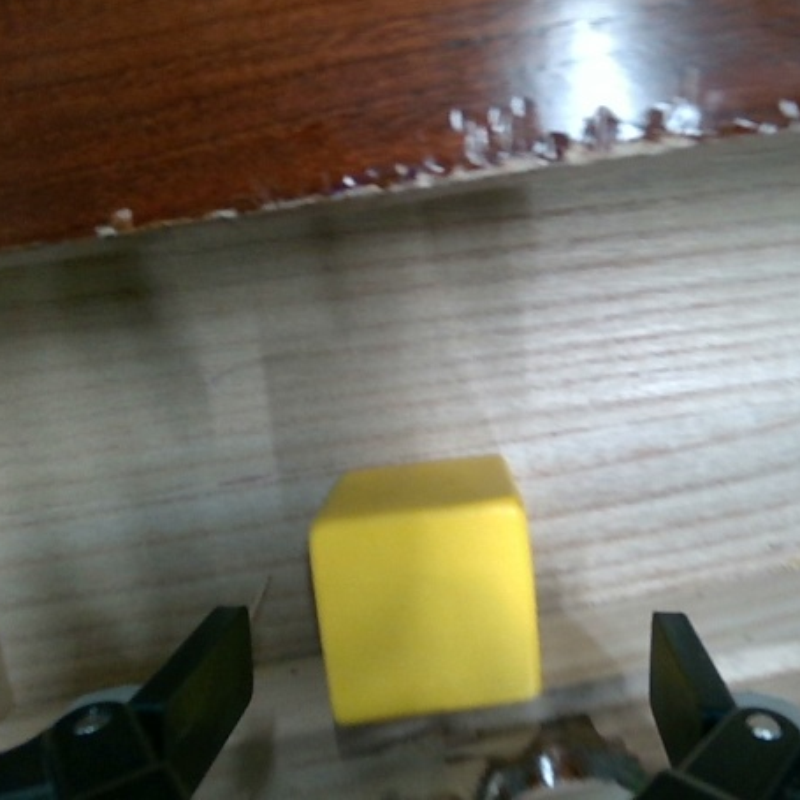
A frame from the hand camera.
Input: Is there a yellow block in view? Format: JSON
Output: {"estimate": true}
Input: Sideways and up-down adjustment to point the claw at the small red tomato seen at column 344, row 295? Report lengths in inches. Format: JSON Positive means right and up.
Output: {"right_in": null, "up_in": null}
